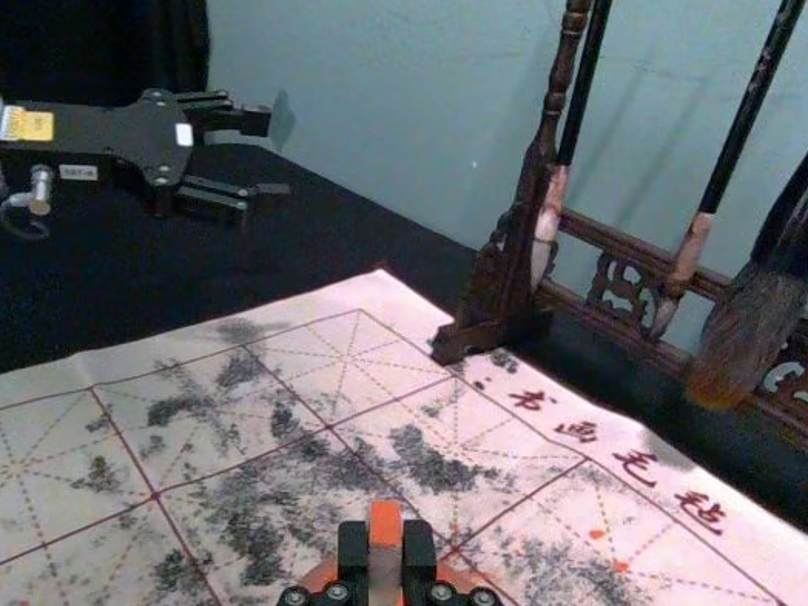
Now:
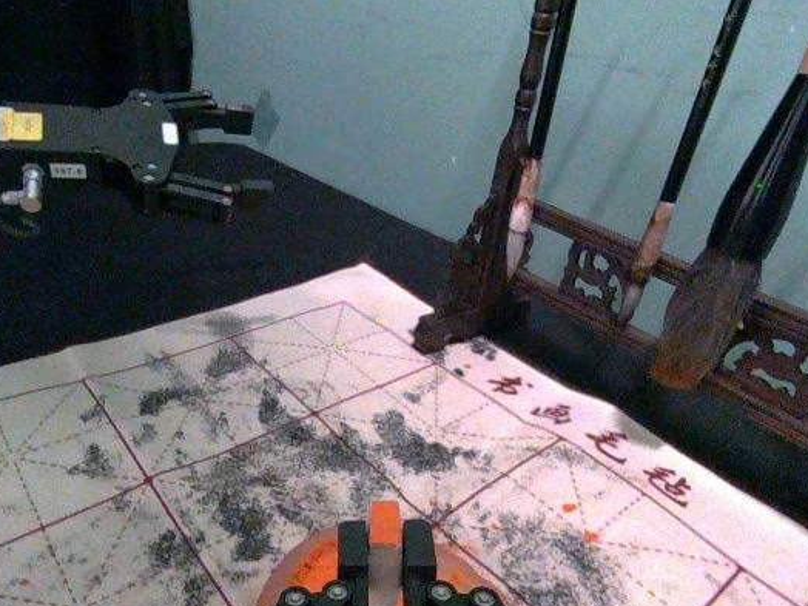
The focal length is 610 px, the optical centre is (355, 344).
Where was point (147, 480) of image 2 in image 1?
[154, 496]
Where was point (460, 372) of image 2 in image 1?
[480, 385]
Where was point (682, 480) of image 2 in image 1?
[716, 506]
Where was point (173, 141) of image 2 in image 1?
[187, 142]
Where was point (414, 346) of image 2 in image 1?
[432, 357]
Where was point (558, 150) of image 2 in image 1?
[588, 156]
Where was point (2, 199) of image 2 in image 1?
[10, 201]
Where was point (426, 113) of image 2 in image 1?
[446, 116]
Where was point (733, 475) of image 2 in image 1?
[770, 502]
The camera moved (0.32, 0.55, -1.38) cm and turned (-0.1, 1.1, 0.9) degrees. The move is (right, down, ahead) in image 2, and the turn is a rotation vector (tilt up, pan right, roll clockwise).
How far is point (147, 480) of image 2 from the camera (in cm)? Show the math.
Match in image 1: (154, 496)
Lens distortion: small
Corrected for the turn = (154, 496) rotated by (0.1, -1.1, -0.9) degrees = (143, 499)
Parallax in y = 499 - 480 = 19 px
Pixels from centre = 499 - 344 = 155 px
Depth = (focal length * move down - pixels from centre * move ahead) / parallax = (610 * 0.55 - 155 * (-1.38)) / 19 = (335.5 - (-213.9)) / 19 = 549.4 / 19 = 28.9 cm
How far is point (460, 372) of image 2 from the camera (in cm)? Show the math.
Match in image 1: (480, 385)
Lens distortion: small
Corrected for the turn = (480, 385) rotated by (0.1, -1.1, -0.9) degrees = (468, 382)
Parallax in y = 382 - 372 = 10 px
Pixels from centre = 382 - 344 = 38 px
Depth = (focal length * move down - pixels from centre * move ahead) / parallax = (610 * 0.55 - 38 * (-1.38)) / 10 = (335.5 - (-52.44)) / 10 = 387.94 / 10 = 38.8 cm
